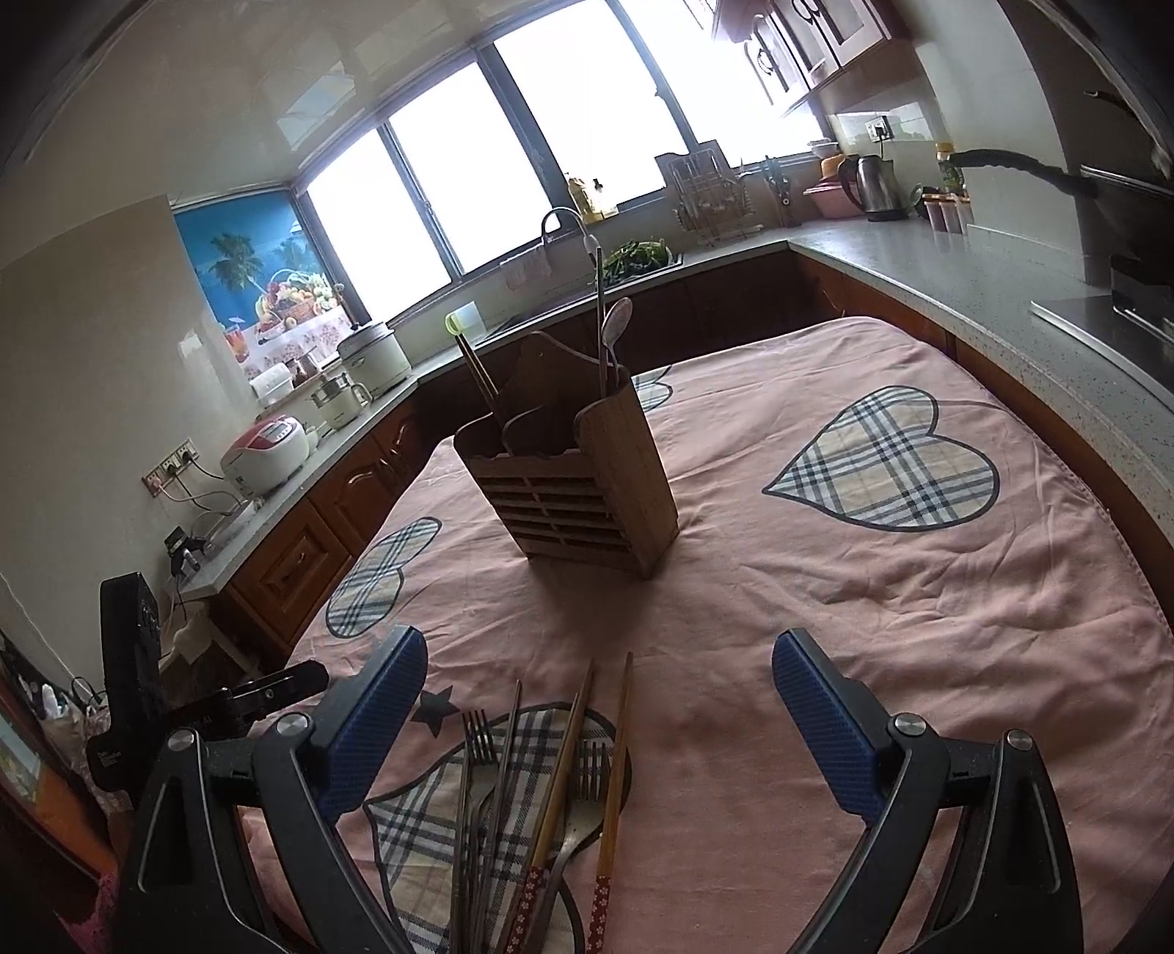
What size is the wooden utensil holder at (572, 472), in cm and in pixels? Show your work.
Physical span ≈ 20.1 cm
Edges: (515, 372), (650, 575)
Span in the image = √((650 - 515)² + (575 - 372)²) = 244 px
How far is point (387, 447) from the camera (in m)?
1.456
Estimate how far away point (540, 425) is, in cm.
34.0
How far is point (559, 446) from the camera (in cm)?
34.8
